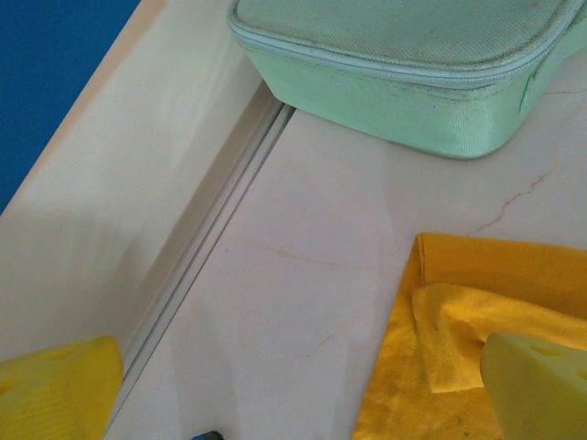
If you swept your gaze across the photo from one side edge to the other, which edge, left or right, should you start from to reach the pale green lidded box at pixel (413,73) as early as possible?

right

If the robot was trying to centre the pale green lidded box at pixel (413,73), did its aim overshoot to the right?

no

